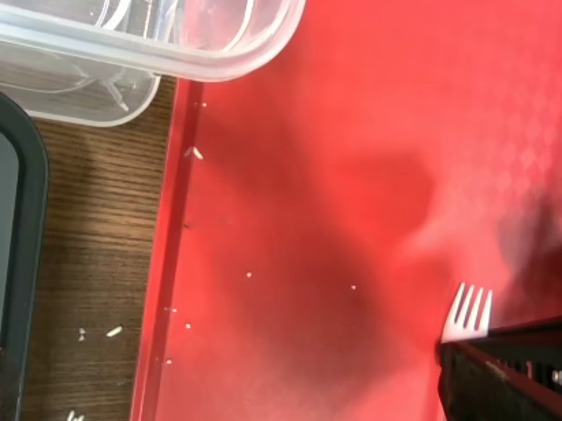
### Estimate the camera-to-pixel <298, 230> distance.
Somewhere near 217 millimetres.

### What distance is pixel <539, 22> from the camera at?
279 millimetres.

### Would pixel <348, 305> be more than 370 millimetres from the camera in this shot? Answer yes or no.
No

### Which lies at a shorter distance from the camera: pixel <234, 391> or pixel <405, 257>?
Pixel <234, 391> is closer to the camera.

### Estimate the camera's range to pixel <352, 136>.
Its depth is about 225 millimetres.

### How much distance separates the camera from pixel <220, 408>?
The camera is 209 millimetres from pixel <220, 408>.

